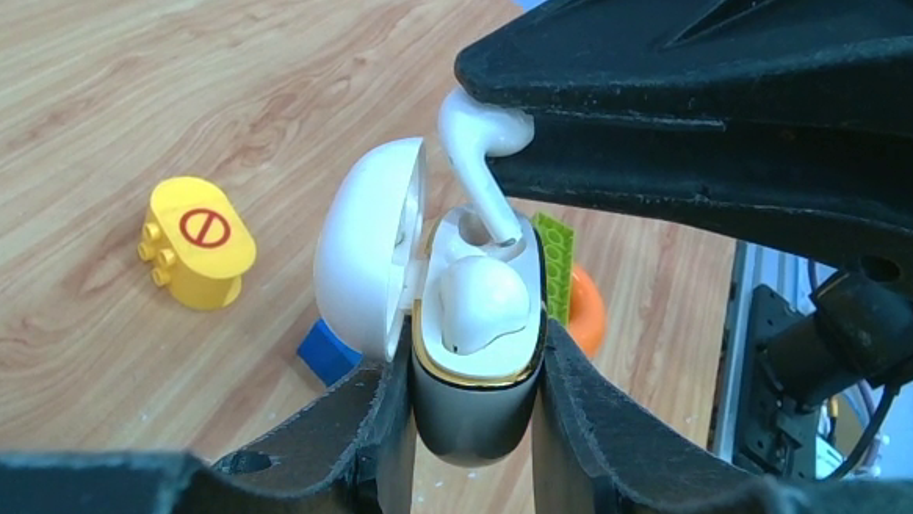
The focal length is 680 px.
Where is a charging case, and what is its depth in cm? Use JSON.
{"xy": [382, 264], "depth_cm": 10.3}
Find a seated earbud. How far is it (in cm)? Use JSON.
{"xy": [484, 292], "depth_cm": 10.9}
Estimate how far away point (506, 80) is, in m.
0.118
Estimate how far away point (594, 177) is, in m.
0.130
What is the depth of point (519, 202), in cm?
52.3
